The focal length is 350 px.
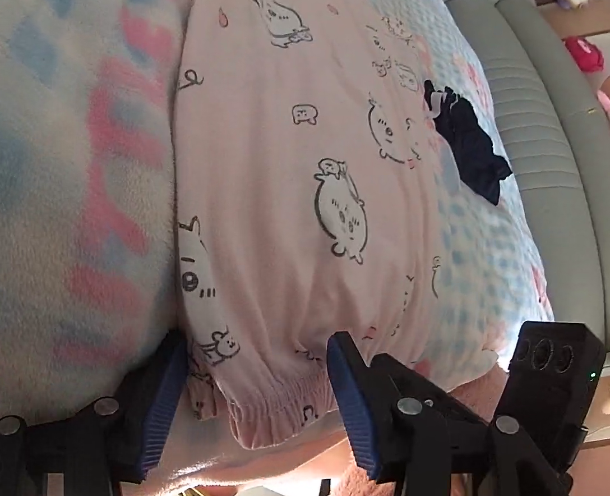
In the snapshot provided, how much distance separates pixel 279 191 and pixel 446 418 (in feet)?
0.276

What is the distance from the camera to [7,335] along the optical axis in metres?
0.047

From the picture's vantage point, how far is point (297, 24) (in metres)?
0.144

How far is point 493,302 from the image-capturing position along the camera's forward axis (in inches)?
16.29

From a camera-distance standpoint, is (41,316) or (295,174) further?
(295,174)

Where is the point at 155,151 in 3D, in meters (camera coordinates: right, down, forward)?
(-0.037, -0.025, 0.079)

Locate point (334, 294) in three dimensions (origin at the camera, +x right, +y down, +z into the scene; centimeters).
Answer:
(1.1, 1.7, 12.6)

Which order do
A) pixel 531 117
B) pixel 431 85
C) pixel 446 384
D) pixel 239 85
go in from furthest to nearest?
1. pixel 531 117
2. pixel 431 85
3. pixel 446 384
4. pixel 239 85

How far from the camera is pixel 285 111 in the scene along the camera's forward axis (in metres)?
0.122

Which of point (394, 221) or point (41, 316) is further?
point (394, 221)

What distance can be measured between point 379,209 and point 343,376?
89 millimetres

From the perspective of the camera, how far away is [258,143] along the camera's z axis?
0.109 m

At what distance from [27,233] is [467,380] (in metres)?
0.398

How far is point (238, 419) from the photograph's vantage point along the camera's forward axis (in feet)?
0.312

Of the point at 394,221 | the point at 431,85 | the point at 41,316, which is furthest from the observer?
the point at 431,85

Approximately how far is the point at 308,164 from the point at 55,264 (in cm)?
9.3

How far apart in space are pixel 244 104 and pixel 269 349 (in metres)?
0.080

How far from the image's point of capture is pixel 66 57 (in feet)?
0.189

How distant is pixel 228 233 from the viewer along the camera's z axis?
0.096 metres

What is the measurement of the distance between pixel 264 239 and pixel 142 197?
0.041 meters

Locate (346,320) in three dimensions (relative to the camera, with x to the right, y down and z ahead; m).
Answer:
(0.016, 0.027, 0.131)

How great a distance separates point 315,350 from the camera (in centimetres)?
11.9

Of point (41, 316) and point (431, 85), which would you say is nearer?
point (41, 316)
